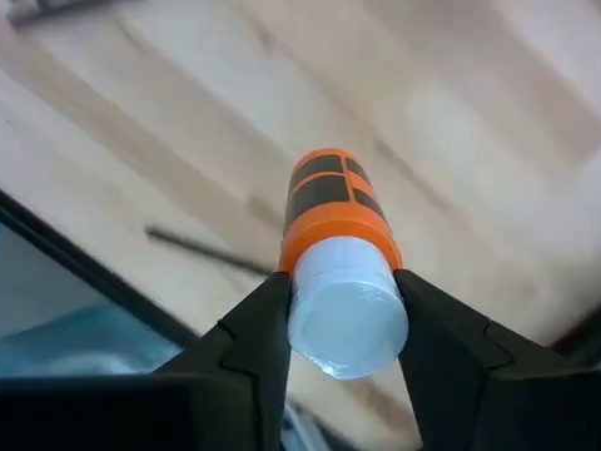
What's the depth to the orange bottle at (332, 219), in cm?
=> 10.5
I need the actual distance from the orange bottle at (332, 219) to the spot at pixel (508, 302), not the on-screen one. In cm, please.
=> 21.6
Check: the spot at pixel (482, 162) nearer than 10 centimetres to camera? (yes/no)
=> no
